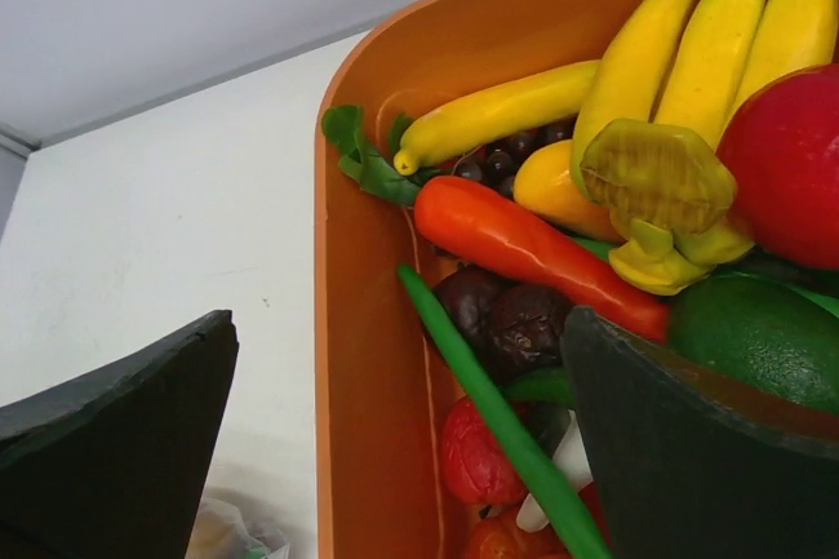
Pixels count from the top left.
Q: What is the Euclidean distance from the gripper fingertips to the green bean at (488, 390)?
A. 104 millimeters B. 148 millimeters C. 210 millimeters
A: B
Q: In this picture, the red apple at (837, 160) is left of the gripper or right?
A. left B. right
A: B
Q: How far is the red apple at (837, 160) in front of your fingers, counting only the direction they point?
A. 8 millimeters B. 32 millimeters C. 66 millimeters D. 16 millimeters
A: C
